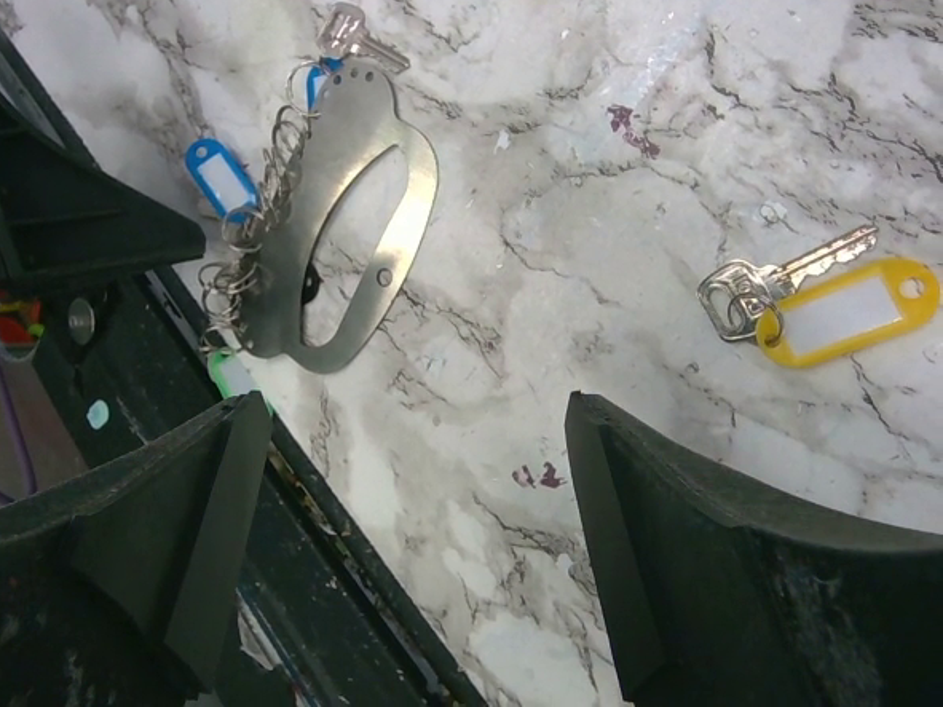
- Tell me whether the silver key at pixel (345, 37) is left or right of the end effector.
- Left!
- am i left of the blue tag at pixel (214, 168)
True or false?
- False.
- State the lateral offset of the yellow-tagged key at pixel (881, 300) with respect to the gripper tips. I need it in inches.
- 5.4 in right.
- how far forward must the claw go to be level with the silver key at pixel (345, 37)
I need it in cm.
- 20.5 cm.
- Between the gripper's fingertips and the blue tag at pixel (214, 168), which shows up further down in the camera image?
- In the camera image, the gripper's fingertips appear further down.
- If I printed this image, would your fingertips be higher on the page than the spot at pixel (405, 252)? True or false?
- False.
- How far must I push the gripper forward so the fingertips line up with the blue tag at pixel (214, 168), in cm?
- Something like 18.6 cm.
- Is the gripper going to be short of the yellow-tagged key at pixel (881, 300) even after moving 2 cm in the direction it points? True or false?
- True.
